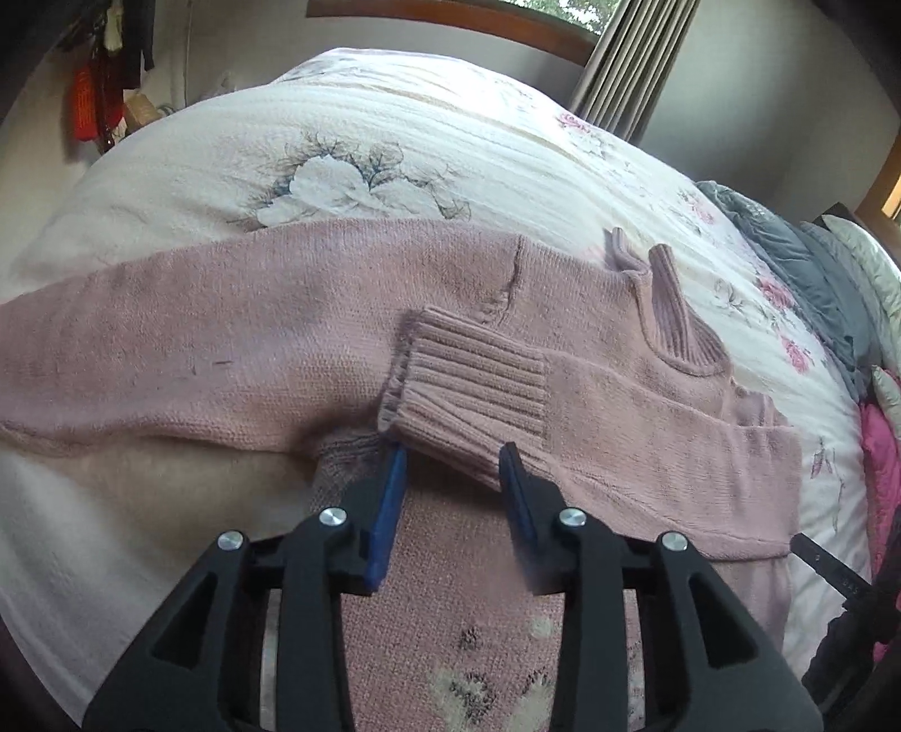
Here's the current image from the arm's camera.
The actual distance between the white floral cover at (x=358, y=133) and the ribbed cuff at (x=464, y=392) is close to 277 mm.
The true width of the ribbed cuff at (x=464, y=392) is 80 mm.
